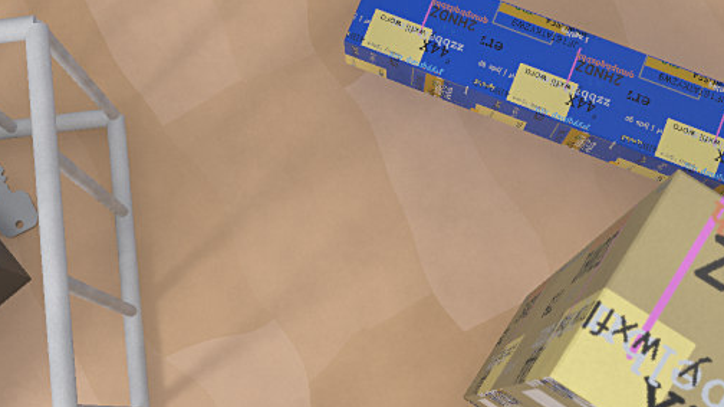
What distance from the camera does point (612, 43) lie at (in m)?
0.548

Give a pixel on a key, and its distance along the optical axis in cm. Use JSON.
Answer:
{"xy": [10, 203], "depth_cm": 57.2}

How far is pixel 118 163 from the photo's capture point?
0.568m

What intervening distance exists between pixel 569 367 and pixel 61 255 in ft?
0.727

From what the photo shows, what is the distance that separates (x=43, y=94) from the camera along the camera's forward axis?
436 mm

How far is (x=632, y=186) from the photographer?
1.880 feet

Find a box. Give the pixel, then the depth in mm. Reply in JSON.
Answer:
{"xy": [552, 78], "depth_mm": 545}

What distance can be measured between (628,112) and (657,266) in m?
0.281

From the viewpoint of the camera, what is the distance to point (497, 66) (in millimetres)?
547

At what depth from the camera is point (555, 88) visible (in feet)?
1.786

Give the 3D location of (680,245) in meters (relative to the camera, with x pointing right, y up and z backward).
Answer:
(0.072, -0.009, -0.273)

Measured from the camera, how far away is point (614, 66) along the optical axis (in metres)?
0.546

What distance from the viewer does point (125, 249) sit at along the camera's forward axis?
1.840 feet

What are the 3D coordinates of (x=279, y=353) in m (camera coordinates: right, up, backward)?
(-0.039, -0.070, -0.562)
